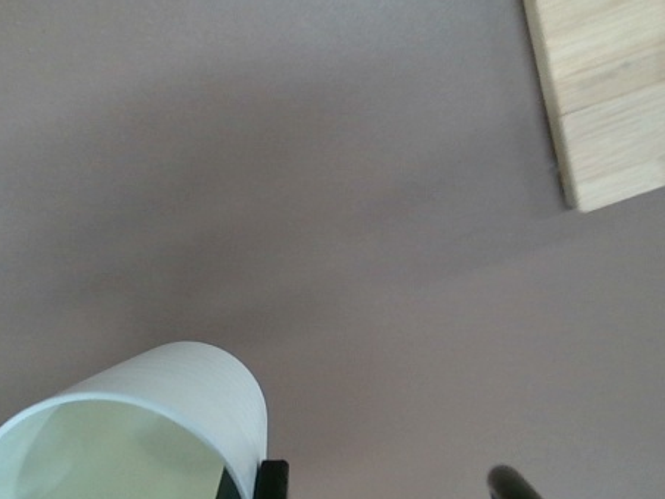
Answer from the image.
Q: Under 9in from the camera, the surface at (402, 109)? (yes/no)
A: no
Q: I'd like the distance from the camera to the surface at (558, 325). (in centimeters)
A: approximately 35.2cm
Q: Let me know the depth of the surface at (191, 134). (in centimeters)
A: approximately 30.1cm
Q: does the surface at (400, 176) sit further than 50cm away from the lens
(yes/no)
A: no
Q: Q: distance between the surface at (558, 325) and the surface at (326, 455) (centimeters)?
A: approximately 17.0cm
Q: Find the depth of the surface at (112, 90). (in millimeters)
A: approximately 291mm
